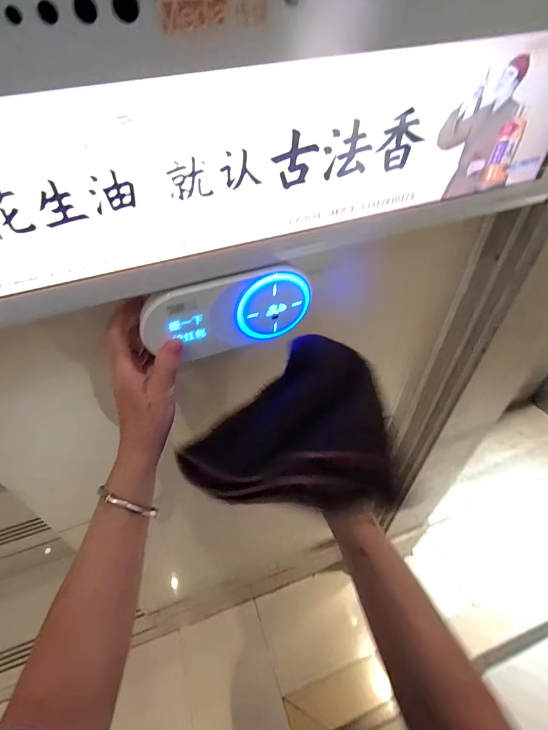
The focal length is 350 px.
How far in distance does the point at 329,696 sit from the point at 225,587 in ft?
1.277

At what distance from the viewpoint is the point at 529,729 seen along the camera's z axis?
45.95 inches

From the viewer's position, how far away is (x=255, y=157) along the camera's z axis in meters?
0.226

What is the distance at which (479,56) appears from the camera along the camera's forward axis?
0.237m

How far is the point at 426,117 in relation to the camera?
9.96 inches

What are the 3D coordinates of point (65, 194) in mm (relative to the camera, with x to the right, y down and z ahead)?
(-131, -108, 197)

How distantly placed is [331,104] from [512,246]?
314 mm

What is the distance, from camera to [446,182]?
11.90 inches

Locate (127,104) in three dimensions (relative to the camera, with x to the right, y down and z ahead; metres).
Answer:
(-0.084, -0.150, 0.178)

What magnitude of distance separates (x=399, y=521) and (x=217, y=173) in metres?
1.150

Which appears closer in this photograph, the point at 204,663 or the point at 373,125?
the point at 373,125

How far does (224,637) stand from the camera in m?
1.194

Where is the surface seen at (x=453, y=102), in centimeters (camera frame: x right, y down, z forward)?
(12.9, -19.5, 25.3)

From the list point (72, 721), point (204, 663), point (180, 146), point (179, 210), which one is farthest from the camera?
point (204, 663)

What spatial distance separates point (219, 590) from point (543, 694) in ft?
3.106

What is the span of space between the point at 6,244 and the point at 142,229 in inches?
3.38

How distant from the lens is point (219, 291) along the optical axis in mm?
289

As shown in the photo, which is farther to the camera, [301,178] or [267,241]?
[267,241]

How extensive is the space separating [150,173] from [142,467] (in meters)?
0.242

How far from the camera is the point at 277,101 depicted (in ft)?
0.681

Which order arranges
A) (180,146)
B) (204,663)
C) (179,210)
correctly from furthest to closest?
(204,663)
(179,210)
(180,146)

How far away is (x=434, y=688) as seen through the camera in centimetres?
31.1

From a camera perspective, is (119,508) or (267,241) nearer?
(267,241)
